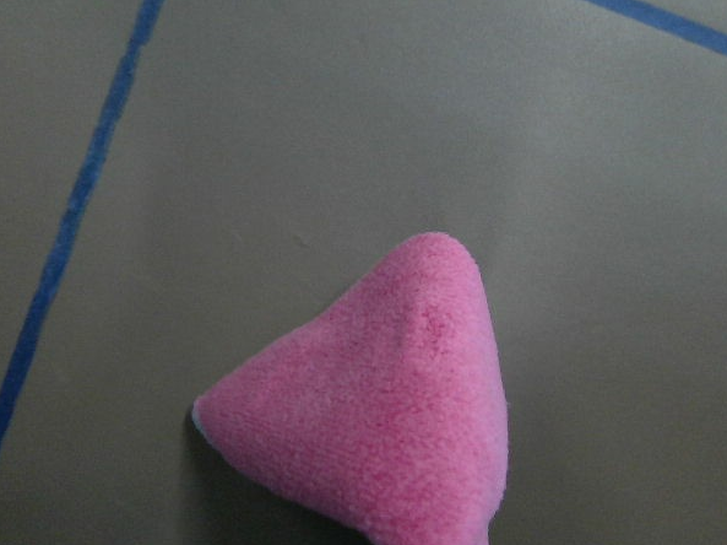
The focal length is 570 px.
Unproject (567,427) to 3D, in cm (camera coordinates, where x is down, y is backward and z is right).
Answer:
(7.8, -28.4, 10.3)

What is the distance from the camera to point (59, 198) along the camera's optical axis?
27.6 centimetres

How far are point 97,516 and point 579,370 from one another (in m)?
0.25

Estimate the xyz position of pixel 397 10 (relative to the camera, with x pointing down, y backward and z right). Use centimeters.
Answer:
(-12.8, -27.7, 1.7)

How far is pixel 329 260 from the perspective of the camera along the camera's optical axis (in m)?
0.28

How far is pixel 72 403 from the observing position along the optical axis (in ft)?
0.91

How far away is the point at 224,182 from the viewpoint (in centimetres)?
27.7

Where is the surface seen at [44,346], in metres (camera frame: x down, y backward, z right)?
(0.036, -0.276, -0.154)

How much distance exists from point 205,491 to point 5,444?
0.10 m

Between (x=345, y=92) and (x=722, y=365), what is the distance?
0.769ft

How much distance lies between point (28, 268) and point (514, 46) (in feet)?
0.85

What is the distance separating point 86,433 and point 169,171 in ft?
0.44

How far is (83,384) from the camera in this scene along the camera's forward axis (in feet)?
0.91

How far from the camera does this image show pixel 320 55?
0.907 feet

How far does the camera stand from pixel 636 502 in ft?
0.94

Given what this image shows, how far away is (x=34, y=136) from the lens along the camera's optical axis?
27.5 centimetres

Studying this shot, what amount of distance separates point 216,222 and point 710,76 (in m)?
0.26

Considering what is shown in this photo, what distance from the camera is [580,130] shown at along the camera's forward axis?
280 millimetres
